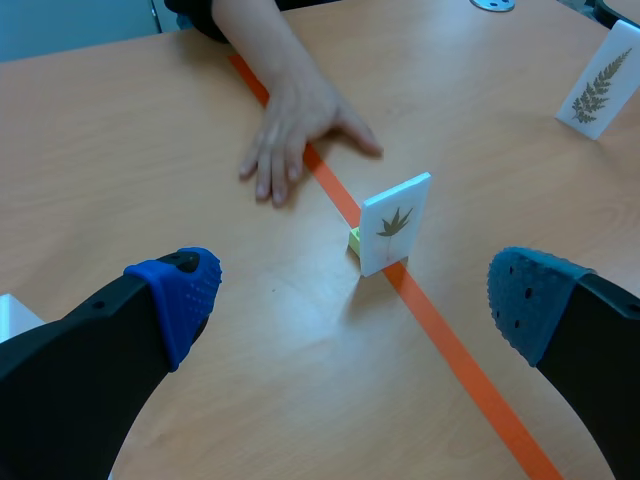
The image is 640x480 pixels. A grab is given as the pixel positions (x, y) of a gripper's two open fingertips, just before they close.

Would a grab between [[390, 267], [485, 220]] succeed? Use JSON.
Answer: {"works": false, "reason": "misses"}

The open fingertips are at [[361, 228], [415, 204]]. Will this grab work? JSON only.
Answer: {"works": false, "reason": "too_narrow"}

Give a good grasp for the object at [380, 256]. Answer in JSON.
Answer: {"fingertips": [[350, 240], [428, 198]]}

